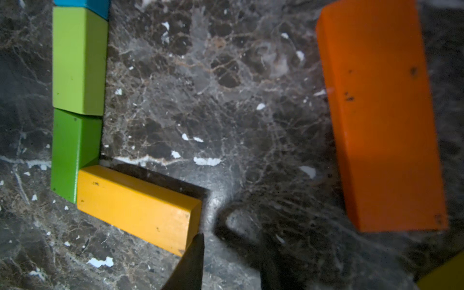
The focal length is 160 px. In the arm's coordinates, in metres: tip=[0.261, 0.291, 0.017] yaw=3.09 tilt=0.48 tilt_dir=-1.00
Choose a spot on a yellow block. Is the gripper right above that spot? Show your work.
Yellow block: pixel (157, 213)
Going straight down, the gripper lands at: (233, 235)
Offset right in the picture ~ -0.044 m
Offset up in the picture ~ 0.014 m
Picture right, in the arm's axes = (cos(yaw), sin(yaw)) = (cos(3.09), sin(3.09)) = (-0.999, 0.052)
Picture up, in the arm's axes = (-sin(yaw), cos(yaw)) = (-0.052, -0.999)
Move = offset right * picture right + offset up * picture up = -0.044 * (-0.999, 0.052) + 0.014 * (-0.052, -0.999) = (0.043, -0.016) m
Target = tip + move = (0.261, 0.291) + (0.043, -0.016) = (0.304, 0.275) m
Distance to move = sqrt(0.043**2 + (-0.016)**2) = 0.046 m
Lined up (within 0.02 m)? 0.046 >= 0.02, so no
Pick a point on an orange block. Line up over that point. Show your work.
Orange block: pixel (369, 36)
Going straight down, the gripper lands at: (233, 235)
Offset right in the picture ~ 0.057 m
Offset up in the picture ~ 0.092 m
Picture right, in the arm's axes = (cos(yaw), sin(yaw)) = (cos(3.09), sin(3.09)) = (-0.999, 0.052)
Picture up, in the arm's axes = (-sin(yaw), cos(yaw)) = (-0.052, -0.999)
Move = offset right * picture right + offset up * picture up = 0.057 * (-0.999, 0.052) + 0.092 * (-0.052, -0.999) = (-0.062, -0.089) m
Target = tip + move = (0.261, 0.291) + (-0.062, -0.089) = (0.199, 0.202) m
Distance to move = sqrt((-0.062)**2 + (-0.089)**2) = 0.108 m
Lined up already (within 0.02 m)? 0.108 >= 0.02, so no
